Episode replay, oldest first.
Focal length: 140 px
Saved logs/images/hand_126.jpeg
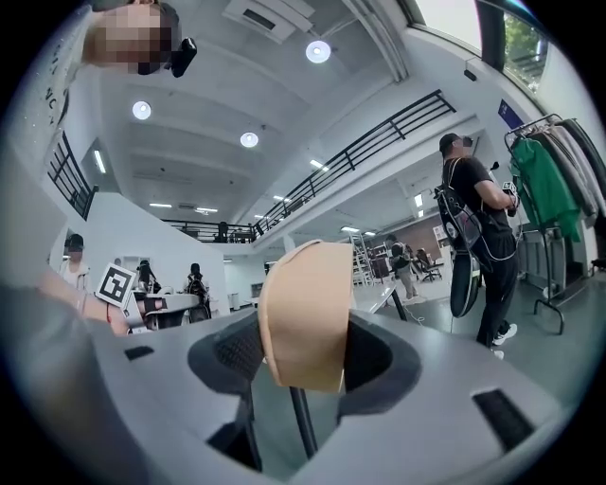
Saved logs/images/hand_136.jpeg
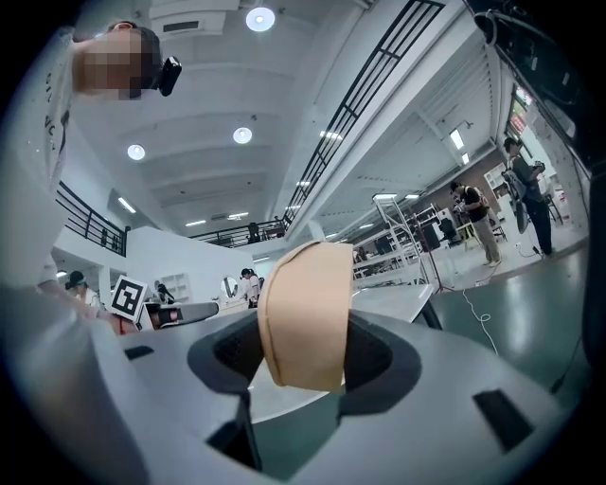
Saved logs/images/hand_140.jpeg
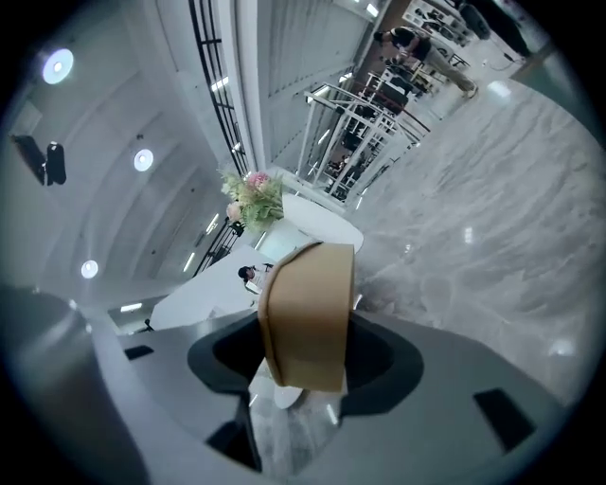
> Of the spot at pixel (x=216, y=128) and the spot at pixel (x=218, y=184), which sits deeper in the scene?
the spot at pixel (x=218, y=184)
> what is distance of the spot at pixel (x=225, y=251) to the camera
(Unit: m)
5.22 m
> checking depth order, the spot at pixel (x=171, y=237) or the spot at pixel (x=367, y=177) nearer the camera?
the spot at pixel (x=367, y=177)
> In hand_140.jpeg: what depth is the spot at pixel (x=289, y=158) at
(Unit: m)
4.58 m
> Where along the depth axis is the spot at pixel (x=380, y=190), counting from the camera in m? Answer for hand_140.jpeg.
0.36 m
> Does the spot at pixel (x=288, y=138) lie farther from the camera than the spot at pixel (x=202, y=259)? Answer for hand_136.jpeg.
yes
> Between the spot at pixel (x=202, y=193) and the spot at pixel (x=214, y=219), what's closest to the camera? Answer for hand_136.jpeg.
the spot at pixel (x=202, y=193)
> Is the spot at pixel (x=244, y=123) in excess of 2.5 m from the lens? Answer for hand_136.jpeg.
yes
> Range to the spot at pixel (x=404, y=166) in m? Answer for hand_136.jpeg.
2.97 m
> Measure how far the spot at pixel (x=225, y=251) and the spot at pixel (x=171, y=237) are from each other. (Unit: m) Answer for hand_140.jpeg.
2.73 m
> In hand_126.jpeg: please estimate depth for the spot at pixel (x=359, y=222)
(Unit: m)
5.04 m
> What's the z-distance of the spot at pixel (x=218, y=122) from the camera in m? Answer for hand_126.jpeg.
3.42 m
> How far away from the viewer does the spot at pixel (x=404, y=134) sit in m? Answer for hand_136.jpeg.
1.96 m
